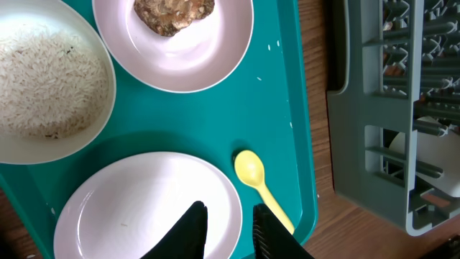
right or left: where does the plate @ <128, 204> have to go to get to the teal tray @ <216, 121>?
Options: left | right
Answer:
right
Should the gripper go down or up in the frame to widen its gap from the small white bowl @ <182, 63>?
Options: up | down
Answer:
down
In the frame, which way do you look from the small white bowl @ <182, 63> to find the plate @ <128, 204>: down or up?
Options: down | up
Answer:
down
